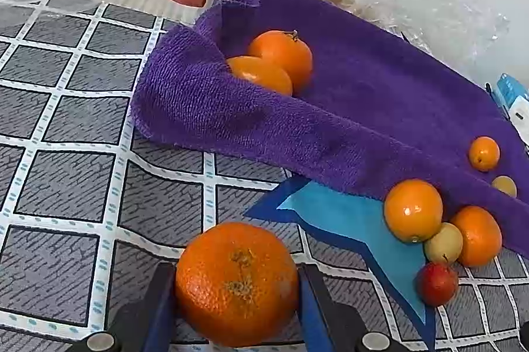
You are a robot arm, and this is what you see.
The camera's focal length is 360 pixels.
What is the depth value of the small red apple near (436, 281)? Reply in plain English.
From the lens, the small red apple near (436, 281) is about 154mm away.
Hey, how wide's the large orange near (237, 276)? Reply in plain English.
The real width of the large orange near (237, 276) is roughly 39mm.
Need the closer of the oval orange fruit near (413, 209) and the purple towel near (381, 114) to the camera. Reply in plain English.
Out of the oval orange fruit near (413, 209) and the purple towel near (381, 114), closest to the camera is the oval orange fruit.
